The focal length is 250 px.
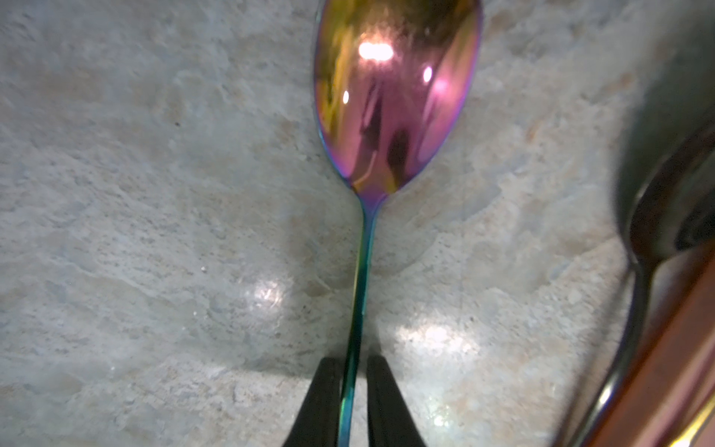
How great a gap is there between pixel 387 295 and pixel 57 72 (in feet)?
0.378

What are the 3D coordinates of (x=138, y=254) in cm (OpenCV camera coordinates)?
(-7.2, 0.9, 8.4)

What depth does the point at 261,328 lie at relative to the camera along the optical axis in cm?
9.1

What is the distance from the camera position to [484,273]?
0.085 meters

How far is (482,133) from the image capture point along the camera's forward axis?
74 millimetres

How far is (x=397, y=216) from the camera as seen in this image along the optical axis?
0.080 metres

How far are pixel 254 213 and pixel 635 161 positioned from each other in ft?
0.385

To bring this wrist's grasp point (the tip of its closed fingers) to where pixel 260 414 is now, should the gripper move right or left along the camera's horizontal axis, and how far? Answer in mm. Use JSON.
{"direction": "left", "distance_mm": 38}

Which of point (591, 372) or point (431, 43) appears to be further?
point (591, 372)

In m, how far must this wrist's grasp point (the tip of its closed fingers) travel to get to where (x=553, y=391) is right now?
0.078

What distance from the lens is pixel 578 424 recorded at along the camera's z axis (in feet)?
0.327

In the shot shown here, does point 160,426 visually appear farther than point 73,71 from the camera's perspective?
Yes

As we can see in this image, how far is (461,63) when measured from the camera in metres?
0.066

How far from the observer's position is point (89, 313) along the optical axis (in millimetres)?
90

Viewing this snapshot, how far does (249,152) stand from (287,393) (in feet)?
0.280

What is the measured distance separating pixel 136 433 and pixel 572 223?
0.598 feet

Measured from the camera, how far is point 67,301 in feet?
0.290

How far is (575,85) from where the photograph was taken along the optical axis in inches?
2.76

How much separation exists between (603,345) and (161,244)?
0.160m

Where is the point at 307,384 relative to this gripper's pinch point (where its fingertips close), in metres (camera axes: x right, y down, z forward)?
(-0.018, 0.007, 0.001)

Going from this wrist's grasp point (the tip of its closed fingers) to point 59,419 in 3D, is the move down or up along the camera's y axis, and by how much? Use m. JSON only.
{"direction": "down", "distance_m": 0.025}

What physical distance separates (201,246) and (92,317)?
5.1 cm

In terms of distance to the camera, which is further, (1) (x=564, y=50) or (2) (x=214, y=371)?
(2) (x=214, y=371)

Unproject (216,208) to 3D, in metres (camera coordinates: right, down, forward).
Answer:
(-0.044, -0.005, 0.080)

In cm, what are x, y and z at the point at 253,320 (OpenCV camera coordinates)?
(-3.6, 3.2, 9.0)
